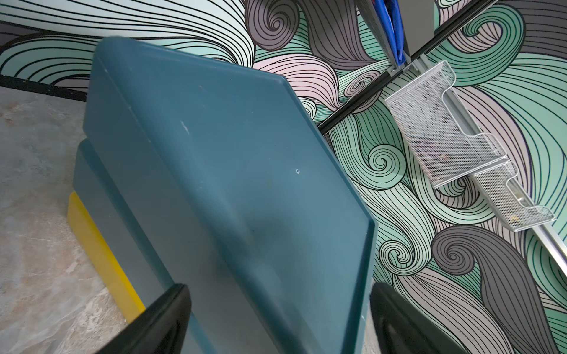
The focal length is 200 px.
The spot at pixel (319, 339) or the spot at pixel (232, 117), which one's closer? The spot at pixel (319, 339).
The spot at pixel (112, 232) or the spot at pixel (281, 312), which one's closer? The spot at pixel (281, 312).
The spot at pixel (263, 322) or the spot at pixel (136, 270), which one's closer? The spot at pixel (263, 322).
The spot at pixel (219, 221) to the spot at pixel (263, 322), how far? 1.9 inches.
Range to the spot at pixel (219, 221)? 3.8 inches.
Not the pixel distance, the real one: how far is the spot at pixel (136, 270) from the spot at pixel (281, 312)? 4.9 inches.
